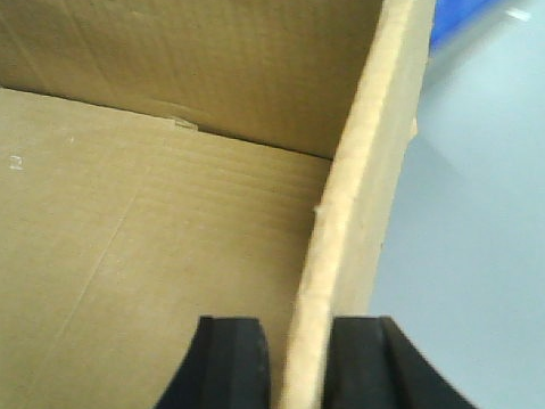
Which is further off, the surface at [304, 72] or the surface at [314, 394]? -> The surface at [304, 72] is further away.
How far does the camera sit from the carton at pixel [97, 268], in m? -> Approximately 0.316 metres.
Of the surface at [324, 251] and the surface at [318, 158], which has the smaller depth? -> The surface at [324, 251] is closest.
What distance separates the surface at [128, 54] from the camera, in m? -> Its depth is about 0.334 metres.
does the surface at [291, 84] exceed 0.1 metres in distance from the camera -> yes
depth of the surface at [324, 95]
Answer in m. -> Close to 0.302 metres.
